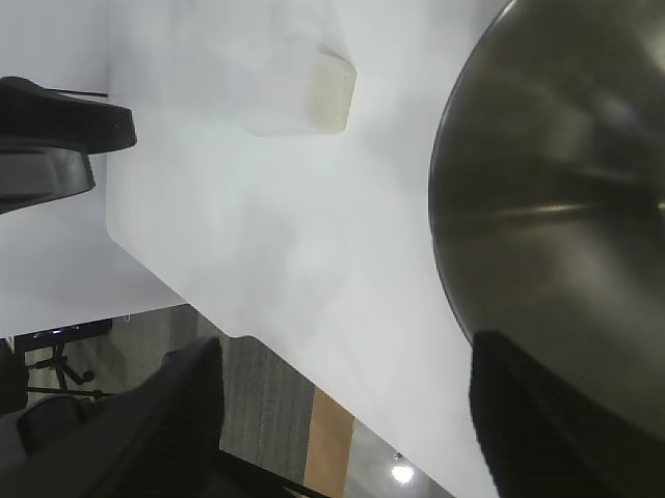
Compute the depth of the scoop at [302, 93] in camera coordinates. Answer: I'd estimate 38 cm.
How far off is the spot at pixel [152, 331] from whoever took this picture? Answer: It's 240 cm away.
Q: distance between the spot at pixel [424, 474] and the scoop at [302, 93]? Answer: The distance is about 27 cm.
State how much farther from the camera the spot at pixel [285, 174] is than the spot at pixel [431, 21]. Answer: Approximately 11 cm.
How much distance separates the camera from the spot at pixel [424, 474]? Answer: 34 cm, roughly.
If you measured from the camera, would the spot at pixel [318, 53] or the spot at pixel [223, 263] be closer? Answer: Pretty sure it's the spot at pixel [318, 53].
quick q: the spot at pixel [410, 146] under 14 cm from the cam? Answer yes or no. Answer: no
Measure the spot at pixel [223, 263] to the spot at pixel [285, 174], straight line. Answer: roughly 12 cm
